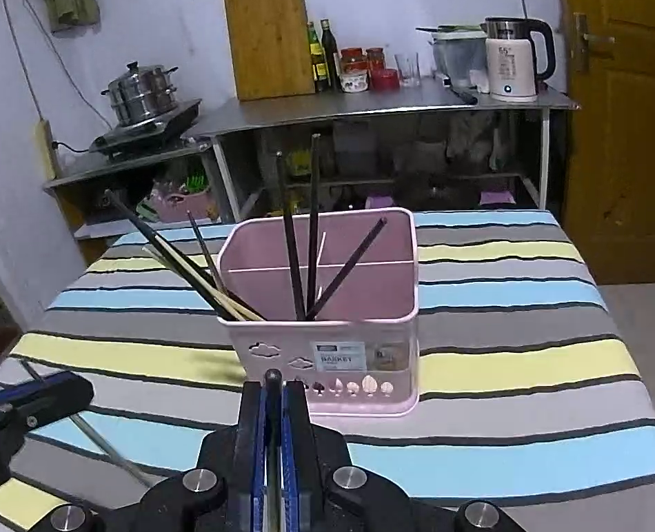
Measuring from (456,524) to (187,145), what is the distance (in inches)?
52.56

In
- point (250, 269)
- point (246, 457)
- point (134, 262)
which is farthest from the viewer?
point (134, 262)

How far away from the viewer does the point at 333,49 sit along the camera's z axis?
4.576ft

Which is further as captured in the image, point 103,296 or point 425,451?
point 103,296

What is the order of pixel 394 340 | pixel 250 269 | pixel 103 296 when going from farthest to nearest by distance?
1. pixel 103 296
2. pixel 250 269
3. pixel 394 340

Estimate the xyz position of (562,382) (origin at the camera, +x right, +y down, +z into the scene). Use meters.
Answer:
(0.208, 0.096, 0.319)

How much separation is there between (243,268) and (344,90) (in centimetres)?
121.7

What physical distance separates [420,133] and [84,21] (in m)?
1.468

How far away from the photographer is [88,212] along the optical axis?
1.532 m

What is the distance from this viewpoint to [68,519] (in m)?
0.056

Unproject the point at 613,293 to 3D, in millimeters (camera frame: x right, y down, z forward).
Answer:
(1112, 88, 1362)

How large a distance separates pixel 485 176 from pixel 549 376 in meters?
1.233

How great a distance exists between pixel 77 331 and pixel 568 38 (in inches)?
56.46

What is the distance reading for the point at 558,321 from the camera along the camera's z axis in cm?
37.9

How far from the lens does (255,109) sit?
1.355 m

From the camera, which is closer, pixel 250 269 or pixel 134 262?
pixel 250 269

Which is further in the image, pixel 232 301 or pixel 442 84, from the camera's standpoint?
pixel 442 84

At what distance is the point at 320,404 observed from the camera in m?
0.346

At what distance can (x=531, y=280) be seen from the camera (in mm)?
441

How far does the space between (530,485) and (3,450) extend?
1.033 ft

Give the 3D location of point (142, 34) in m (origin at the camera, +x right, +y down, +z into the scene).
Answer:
(-0.733, -0.985, 1.458)

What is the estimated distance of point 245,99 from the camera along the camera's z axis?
153.1 centimetres

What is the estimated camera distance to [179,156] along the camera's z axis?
123.1 centimetres
